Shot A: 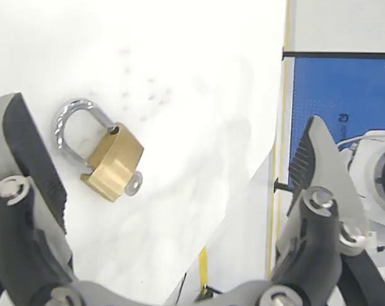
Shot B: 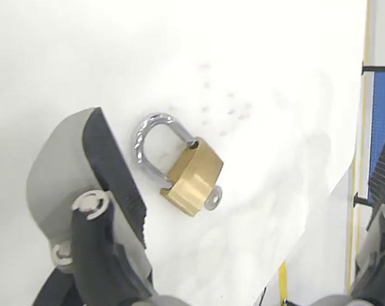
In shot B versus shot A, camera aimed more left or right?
Left
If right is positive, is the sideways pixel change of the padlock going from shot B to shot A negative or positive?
Negative
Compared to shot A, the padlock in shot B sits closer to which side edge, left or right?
Right
